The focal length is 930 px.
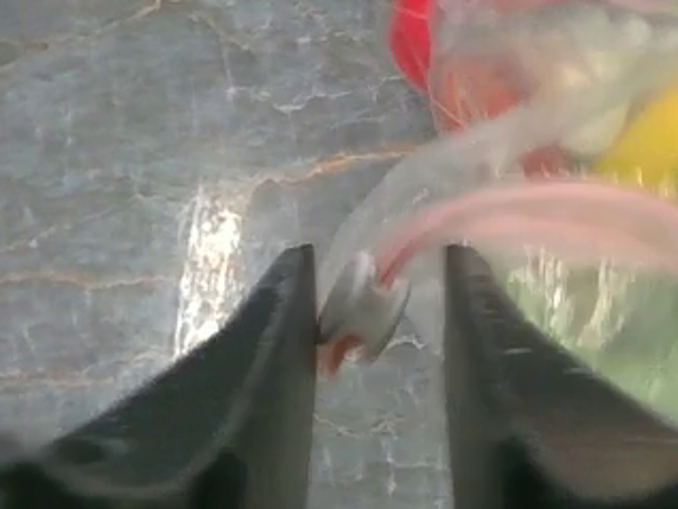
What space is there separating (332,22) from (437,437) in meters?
0.19

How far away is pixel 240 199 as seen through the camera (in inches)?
16.14

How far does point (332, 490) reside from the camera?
1.349 ft

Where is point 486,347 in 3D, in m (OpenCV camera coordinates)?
(0.016, 0.010, 0.103)

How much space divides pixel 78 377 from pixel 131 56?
141mm

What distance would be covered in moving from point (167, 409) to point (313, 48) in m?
0.34

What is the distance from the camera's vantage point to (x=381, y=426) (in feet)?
1.35

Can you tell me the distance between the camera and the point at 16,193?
1.350ft

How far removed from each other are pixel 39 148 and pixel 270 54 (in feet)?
0.36

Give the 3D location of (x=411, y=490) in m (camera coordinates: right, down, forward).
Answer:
(0.032, 0.101, 0.411)

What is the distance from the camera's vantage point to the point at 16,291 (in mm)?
412

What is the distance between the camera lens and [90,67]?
1.344 feet

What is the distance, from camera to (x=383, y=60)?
40.9cm

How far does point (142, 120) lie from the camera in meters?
0.41

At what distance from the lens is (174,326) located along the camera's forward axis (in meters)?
0.41

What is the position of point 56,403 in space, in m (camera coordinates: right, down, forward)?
(-0.120, 0.063, 0.413)

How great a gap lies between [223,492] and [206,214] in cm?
34.7
